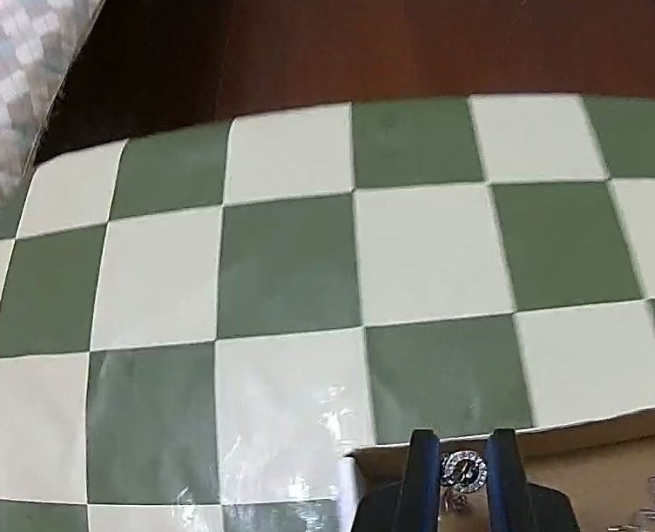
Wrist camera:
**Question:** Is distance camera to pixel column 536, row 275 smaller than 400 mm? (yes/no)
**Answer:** Yes

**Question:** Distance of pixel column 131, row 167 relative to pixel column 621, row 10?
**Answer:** 1195 mm

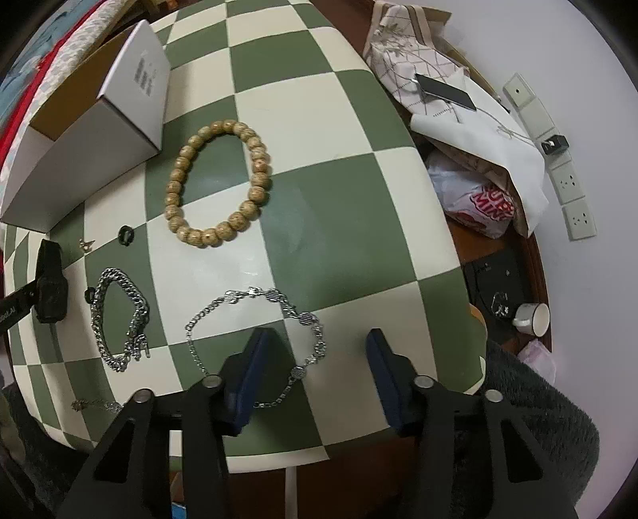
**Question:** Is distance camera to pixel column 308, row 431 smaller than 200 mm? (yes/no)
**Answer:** Yes

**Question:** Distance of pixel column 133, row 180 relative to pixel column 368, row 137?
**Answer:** 166 mm

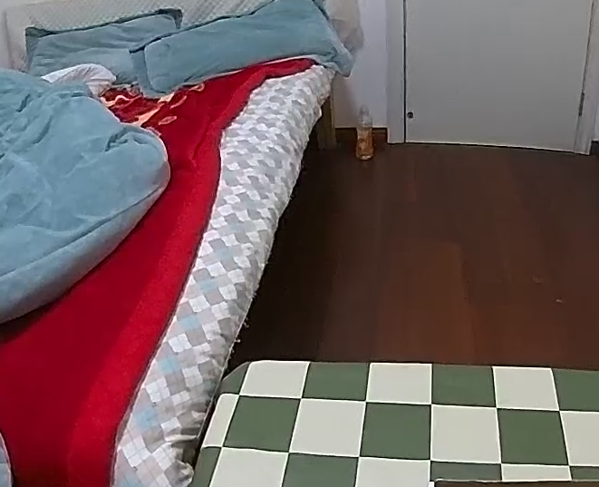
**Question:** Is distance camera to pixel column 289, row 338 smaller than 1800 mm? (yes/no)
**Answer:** Yes

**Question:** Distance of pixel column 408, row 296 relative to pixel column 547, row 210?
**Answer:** 751 mm

